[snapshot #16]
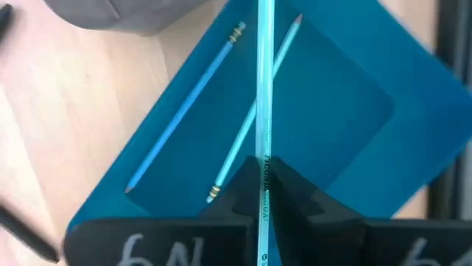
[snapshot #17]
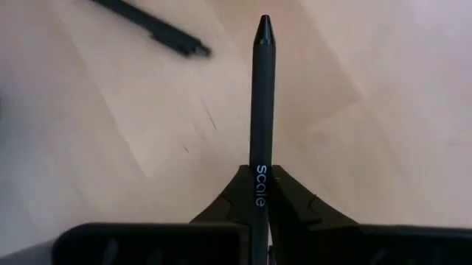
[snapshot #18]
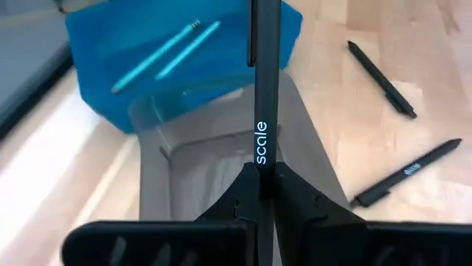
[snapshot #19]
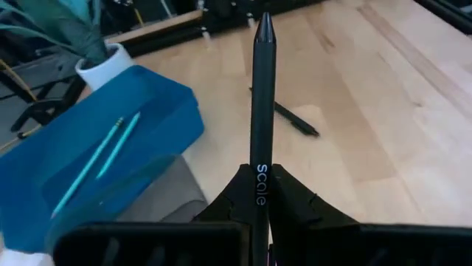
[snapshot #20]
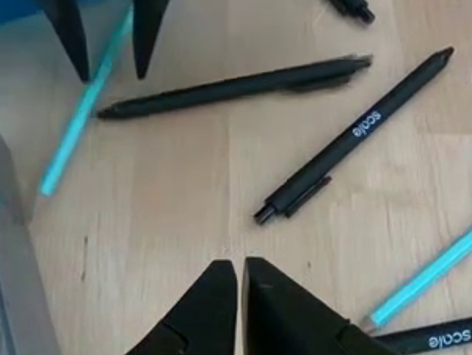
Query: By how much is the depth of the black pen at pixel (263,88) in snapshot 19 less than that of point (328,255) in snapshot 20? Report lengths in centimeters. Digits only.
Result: 13.6
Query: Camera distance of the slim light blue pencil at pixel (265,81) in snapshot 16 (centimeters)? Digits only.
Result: 9.7
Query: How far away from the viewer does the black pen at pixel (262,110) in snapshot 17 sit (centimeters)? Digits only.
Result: 9.9
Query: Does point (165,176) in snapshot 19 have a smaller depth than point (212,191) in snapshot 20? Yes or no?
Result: no
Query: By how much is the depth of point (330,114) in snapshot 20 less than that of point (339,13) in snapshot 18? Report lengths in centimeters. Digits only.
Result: 12.8
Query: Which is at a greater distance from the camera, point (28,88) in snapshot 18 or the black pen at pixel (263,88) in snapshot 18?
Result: point (28,88) in snapshot 18
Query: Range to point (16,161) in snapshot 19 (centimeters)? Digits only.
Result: 34.5
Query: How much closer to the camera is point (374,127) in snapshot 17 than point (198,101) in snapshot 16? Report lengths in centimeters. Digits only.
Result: 7.5
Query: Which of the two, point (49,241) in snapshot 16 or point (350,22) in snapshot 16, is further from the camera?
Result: point (49,241) in snapshot 16
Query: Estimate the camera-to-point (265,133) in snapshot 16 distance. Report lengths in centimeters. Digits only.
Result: 9.8
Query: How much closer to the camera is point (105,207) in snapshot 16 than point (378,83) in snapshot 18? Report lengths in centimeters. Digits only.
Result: 8.7
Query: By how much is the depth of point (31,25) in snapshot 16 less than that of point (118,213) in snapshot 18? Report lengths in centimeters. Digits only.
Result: 3.8
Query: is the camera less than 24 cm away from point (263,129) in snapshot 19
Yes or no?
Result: yes
